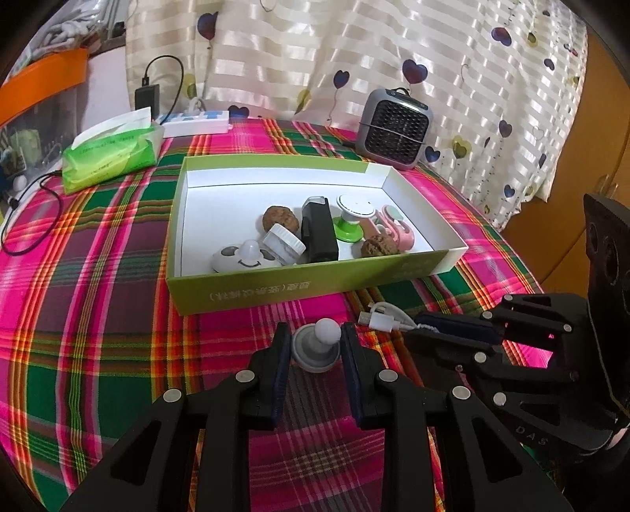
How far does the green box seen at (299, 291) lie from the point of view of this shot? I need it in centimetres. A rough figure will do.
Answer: 15 centimetres
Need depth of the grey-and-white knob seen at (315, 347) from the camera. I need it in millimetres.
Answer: 109 millimetres
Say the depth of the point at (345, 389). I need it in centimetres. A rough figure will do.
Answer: 12 centimetres
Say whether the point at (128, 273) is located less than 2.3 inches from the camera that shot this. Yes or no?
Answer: no
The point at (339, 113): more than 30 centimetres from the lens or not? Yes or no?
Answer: yes
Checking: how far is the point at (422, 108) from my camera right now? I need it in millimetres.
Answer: 303 millimetres
